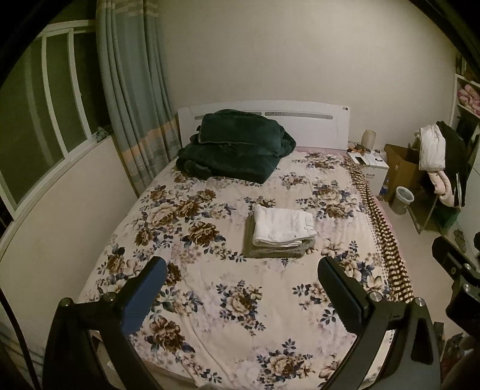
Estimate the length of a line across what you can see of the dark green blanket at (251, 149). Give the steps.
True size ≈ 89.9 cm
Edges: (189, 140), (288, 155)
Size in the image = sqrt((288 - 189)^2 + (155 - 140)^2) = 100 px
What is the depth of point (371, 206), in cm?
99.6
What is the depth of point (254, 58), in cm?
132.4
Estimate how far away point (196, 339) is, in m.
0.53
